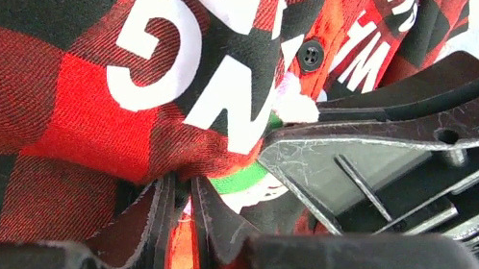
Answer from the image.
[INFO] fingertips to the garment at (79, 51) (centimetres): 7.4
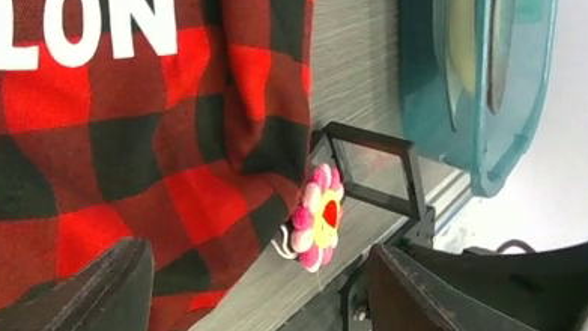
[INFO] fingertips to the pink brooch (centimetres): 24.4
